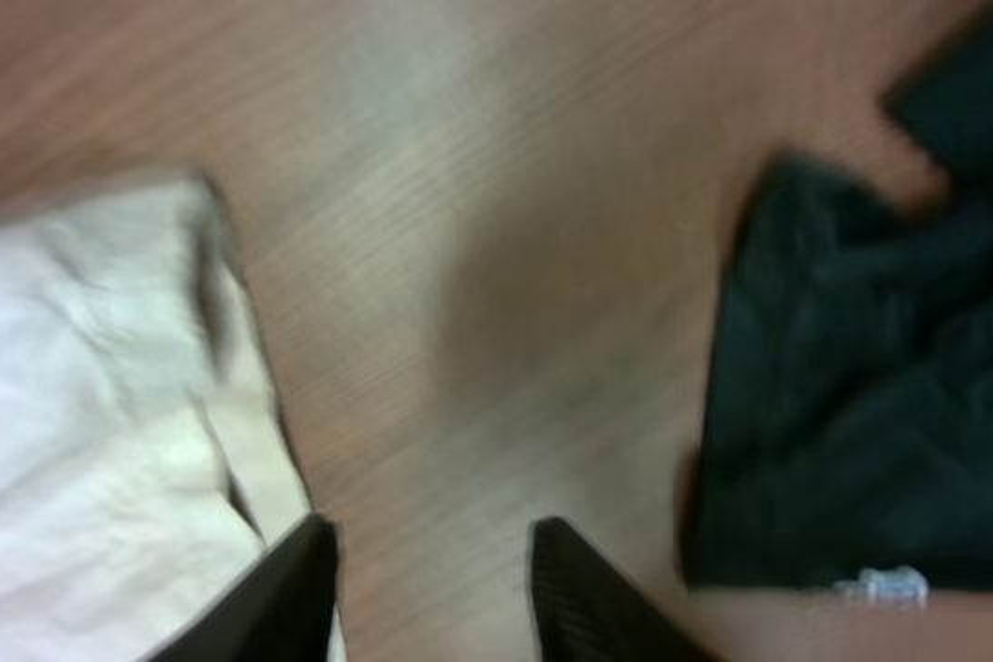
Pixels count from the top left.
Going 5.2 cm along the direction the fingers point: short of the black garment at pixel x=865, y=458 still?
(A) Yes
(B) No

A

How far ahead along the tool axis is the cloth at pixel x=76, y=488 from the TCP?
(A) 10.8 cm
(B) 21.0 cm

A

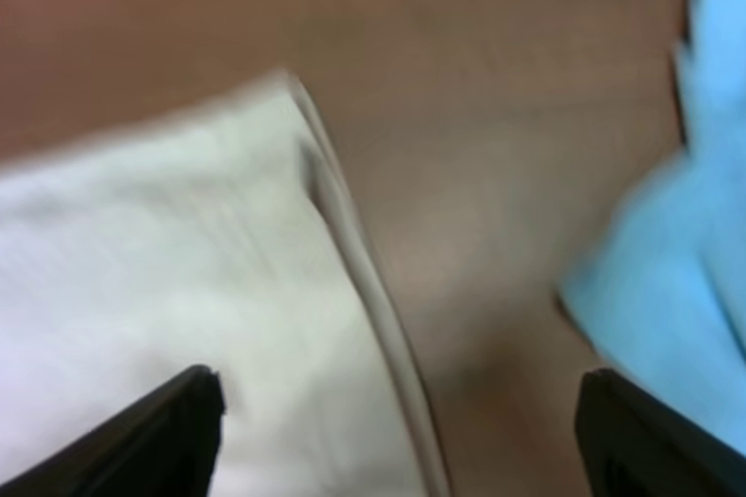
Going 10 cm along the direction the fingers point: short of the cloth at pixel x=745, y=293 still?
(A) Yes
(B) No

B

